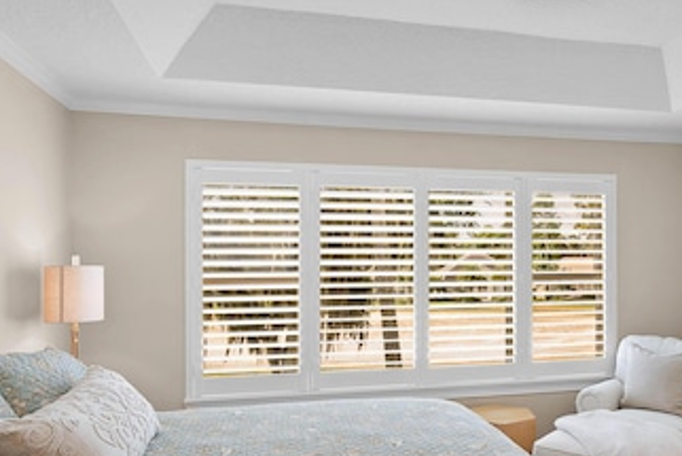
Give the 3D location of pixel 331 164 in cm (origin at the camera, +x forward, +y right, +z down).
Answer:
(424, -3, -41)

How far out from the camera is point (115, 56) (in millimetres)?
3348

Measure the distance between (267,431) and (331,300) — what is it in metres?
1.84

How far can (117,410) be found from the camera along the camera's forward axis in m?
2.00

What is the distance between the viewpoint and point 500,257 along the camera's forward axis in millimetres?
4300

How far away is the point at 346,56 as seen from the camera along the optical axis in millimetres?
3561

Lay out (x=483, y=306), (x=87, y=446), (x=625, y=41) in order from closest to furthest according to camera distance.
(x=87, y=446) → (x=625, y=41) → (x=483, y=306)

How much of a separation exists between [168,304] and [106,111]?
48.5 inches

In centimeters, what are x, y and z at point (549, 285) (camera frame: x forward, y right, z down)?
(433, 154, 42)

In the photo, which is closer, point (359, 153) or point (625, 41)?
point (625, 41)

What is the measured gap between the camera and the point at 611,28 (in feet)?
11.1

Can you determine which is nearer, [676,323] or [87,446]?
[87,446]

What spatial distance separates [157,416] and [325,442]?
31.5 inches

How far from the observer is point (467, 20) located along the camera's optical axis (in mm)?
3409

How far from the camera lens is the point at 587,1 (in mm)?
3079

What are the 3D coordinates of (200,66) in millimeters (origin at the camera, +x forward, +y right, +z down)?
(3533, -711, -832)

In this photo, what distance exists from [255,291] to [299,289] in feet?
0.92

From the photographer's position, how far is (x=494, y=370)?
13.9ft

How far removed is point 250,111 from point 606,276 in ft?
9.10

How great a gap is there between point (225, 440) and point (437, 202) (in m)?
2.50

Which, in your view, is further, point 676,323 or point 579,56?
point 676,323

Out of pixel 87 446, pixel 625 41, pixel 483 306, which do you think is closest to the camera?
pixel 87 446

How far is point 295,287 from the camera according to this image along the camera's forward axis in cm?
411
